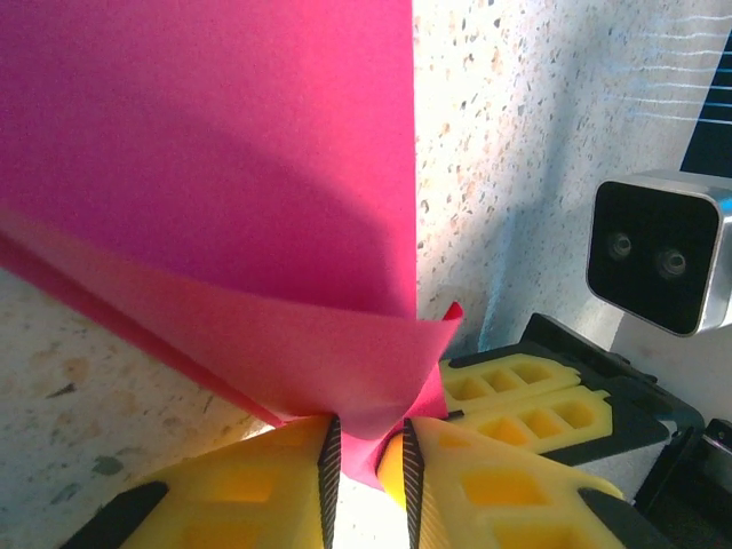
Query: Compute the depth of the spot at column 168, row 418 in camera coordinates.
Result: about 7.4 cm
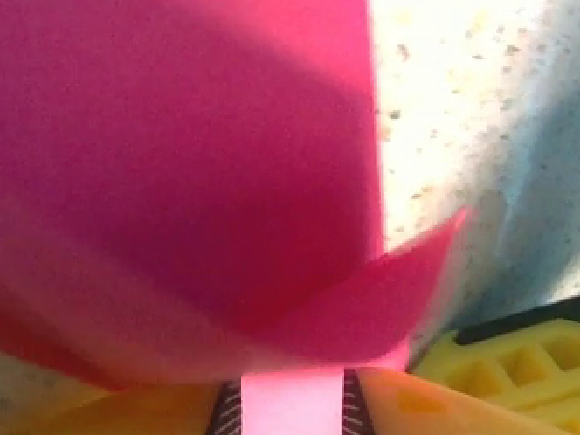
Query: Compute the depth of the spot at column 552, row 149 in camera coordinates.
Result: about 17.4 cm
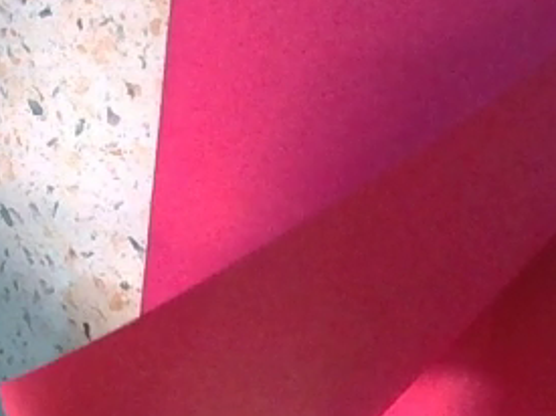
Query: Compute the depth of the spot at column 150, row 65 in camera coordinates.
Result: about 11.9 cm
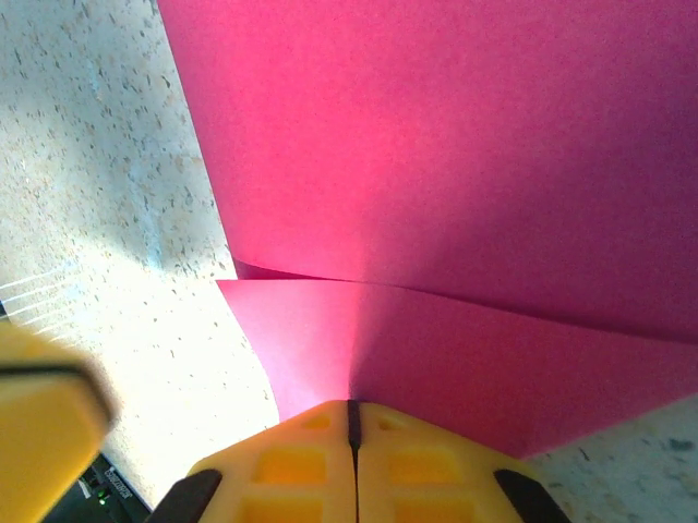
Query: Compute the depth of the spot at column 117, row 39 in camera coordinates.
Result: about 10.6 cm
